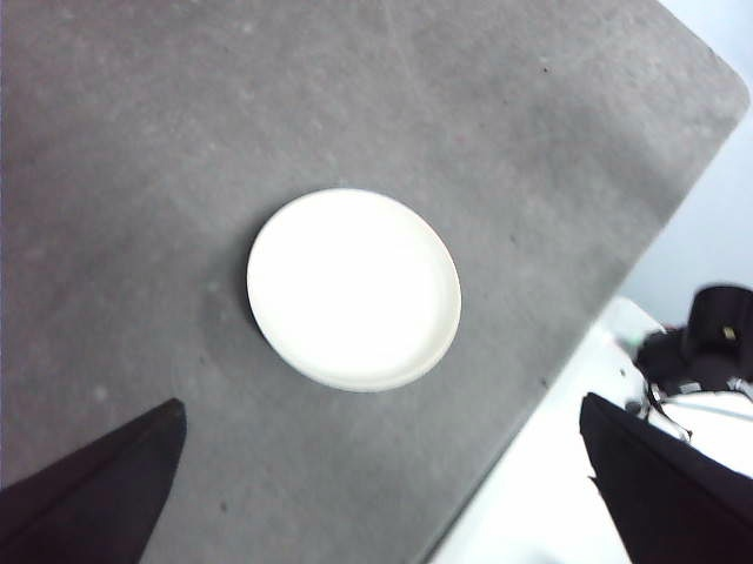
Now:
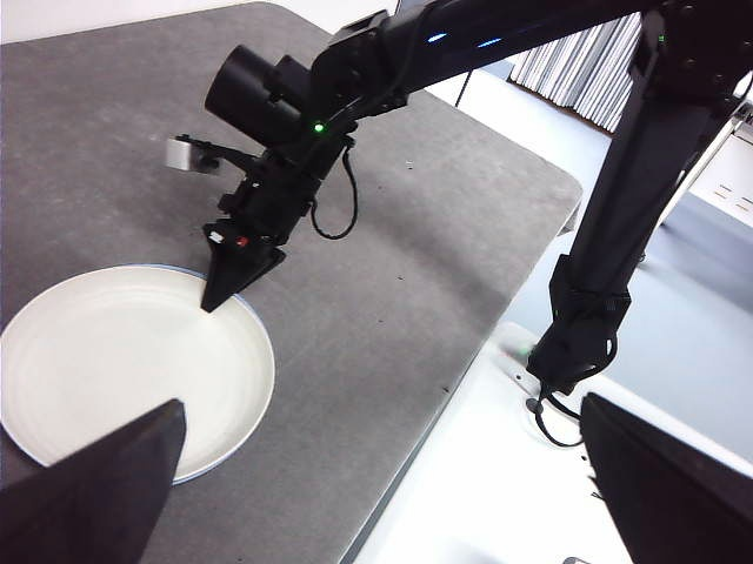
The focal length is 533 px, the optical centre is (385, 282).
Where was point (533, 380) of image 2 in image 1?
[638, 377]
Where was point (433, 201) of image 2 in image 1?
[565, 123]
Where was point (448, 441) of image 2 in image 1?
[538, 442]
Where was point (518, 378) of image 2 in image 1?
[622, 374]
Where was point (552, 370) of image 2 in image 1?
[664, 373]
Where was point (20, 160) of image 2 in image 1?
[109, 67]
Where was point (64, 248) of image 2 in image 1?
[166, 197]
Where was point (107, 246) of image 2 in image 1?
[209, 194]
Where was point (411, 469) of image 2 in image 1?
[498, 470]
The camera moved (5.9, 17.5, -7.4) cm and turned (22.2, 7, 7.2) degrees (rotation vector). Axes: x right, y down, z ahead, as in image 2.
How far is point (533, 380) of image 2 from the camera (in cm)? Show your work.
In image 1: (638, 377)
Lens distortion: small
Corrected for the turn = (638, 377) rotated by (-22.2, -7, -7.2) degrees = (616, 572)
Parallax in y = 572 - 380 = 192 px
Pixels from centre = 572 - 282 = 290 px
Depth = (focal length · move down - pixels from centre · move ahead) / parallax = (533 · 17.5 - 290 · (-7.4)) / 192 = (9327.5 - (-2146)) / 192 = 11473.5 / 192 = 59.8 cm
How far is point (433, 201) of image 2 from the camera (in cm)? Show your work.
In image 1: (565, 123)
Lens distortion: small
Corrected for the turn = (565, 123) rotated by (-22.2, -7, -7.2) degrees = (481, 320)
Parallax in y = 320 - 201 = 119 px
Pixels from centre = 320 - 282 = 38 px
Depth = (focal length · move down - pixels from centre · move ahead) / parallax = (533 · 17.5 - 38 · (-7.4)) / 119 = (9327.5 - (-281.2)) / 119 = 9608.7 / 119 = 80.7 cm
